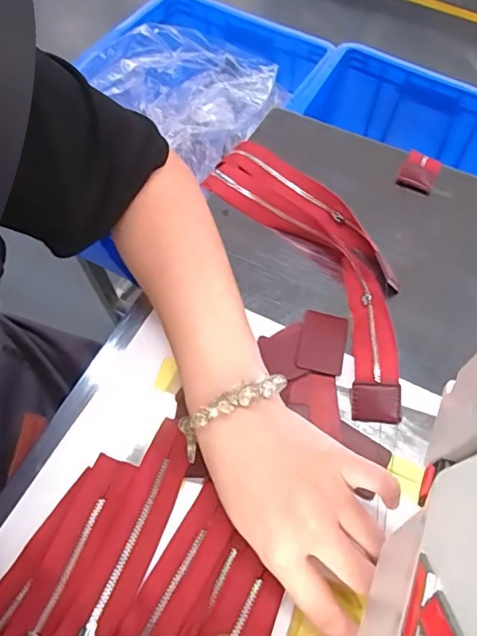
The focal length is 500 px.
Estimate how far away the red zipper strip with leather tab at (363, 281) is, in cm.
41.7
